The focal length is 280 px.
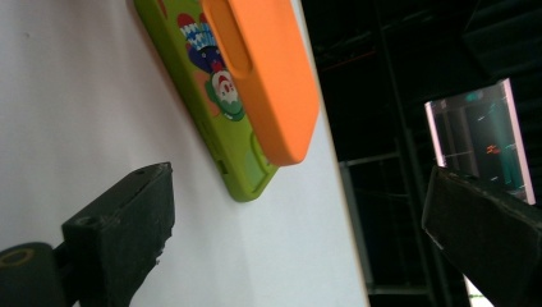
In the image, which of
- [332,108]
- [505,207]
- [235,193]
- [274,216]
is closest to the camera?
[505,207]

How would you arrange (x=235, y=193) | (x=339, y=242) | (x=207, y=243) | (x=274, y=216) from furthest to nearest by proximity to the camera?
(x=339, y=242)
(x=274, y=216)
(x=235, y=193)
(x=207, y=243)

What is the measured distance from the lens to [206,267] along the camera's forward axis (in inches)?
6.37

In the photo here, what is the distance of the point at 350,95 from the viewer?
155.9cm

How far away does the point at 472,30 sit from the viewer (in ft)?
4.67

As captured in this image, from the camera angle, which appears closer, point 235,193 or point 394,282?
point 235,193

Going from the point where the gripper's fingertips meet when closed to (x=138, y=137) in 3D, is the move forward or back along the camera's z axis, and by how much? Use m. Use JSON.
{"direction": "forward", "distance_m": 0.028}

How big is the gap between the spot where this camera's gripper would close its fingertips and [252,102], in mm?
34

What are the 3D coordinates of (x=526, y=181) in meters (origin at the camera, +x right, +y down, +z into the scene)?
(1.108, 0.120, 1.200)

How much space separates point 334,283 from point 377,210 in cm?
143.3

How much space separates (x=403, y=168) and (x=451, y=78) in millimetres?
574

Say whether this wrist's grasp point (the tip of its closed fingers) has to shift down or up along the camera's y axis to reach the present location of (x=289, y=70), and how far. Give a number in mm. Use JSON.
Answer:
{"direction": "up", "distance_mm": 41}

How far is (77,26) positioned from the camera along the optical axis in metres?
0.12

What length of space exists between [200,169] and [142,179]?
0.10 m

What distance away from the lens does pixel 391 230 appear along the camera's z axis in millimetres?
1617

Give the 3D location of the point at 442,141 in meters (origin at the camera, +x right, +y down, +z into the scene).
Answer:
(0.798, -0.056, 1.283)

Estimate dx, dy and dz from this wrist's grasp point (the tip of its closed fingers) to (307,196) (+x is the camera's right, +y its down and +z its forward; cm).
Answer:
(3.2, 4.2, 20.4)

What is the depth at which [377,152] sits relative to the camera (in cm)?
156.8

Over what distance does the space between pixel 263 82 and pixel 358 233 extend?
1.73 metres

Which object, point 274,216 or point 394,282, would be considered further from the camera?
point 394,282

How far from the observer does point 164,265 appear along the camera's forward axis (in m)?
0.14

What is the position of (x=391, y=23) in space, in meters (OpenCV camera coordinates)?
(0.641, -0.690, 1.467)

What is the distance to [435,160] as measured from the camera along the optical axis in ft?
4.37

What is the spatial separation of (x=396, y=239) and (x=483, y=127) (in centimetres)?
76.2

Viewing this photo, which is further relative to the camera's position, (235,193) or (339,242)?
(339,242)

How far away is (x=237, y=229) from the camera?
194mm

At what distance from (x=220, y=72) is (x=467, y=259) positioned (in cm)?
17.2
